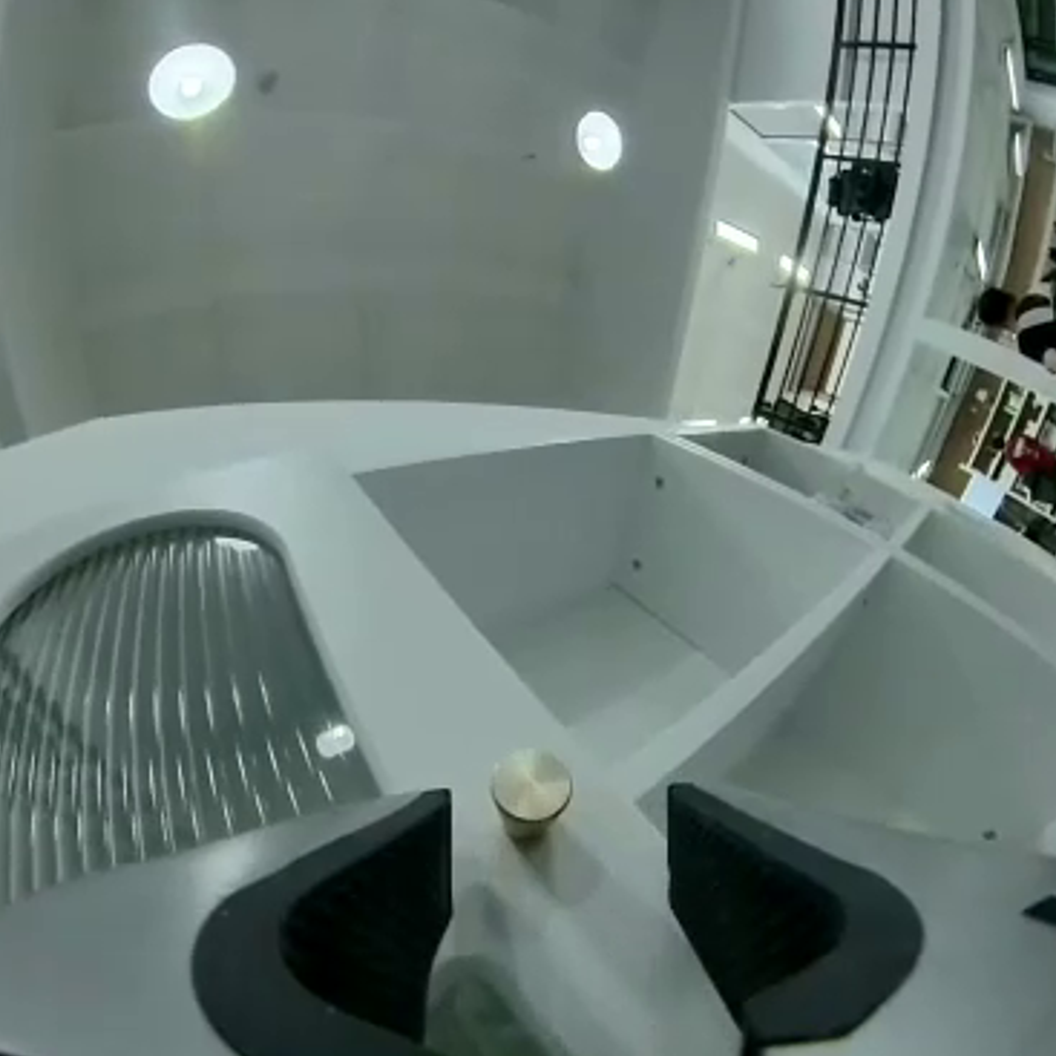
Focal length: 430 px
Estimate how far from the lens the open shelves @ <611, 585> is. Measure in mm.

696 millimetres

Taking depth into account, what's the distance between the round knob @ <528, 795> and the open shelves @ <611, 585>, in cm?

59.8 centimetres

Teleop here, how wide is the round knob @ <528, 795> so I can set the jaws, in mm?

20 millimetres

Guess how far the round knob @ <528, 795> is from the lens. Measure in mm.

107 millimetres

